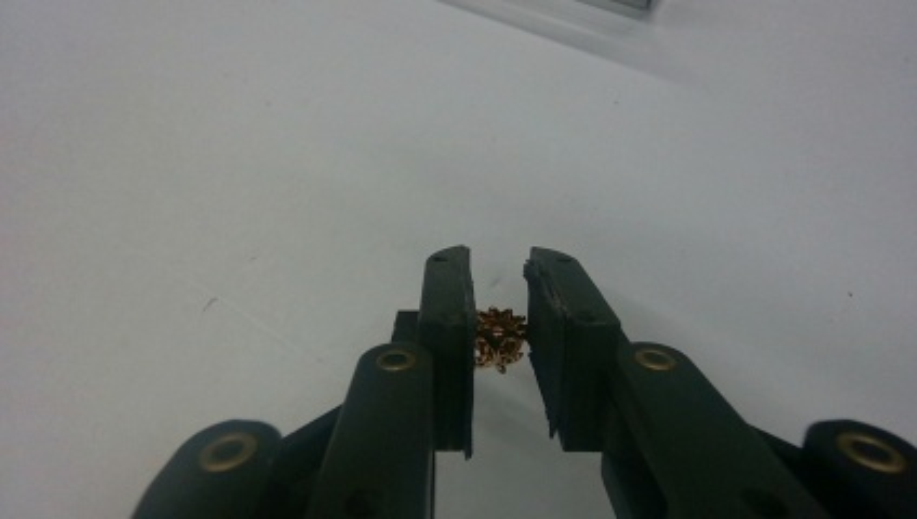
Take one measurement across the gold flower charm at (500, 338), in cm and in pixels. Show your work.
True size ≈ 1.3 cm
Opposite edges: (497, 370), (503, 310)
Size in the image = √((503 - 497)² + (370 - 310)²) = 60 px
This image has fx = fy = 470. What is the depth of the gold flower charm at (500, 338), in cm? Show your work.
Distance from the camera = focal length · true size / size in the image = 470 · 1.3 / 60 = 10.2 cm
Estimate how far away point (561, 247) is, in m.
0.147
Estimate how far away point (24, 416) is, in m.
0.138
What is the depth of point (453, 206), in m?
0.156
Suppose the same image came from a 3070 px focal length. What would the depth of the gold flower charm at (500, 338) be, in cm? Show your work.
Distance from the camera = focal length · true size / size in the image = 3070 · 1.3 / 60 = 66.5 cm
